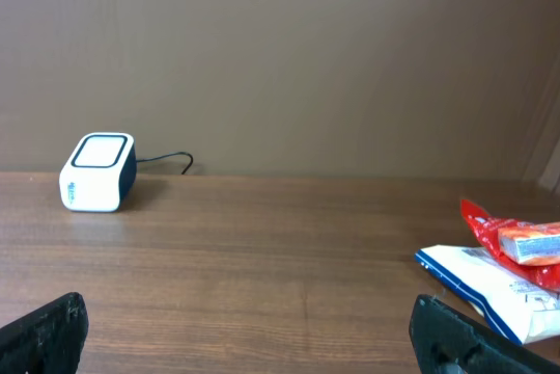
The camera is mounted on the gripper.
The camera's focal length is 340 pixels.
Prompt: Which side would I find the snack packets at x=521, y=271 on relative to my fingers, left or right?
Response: Right

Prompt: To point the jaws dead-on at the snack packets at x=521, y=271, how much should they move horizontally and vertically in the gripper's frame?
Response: Right by 10.2 inches and down by 5.3 inches

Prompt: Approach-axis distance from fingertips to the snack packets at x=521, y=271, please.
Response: Approximately 7.3 inches

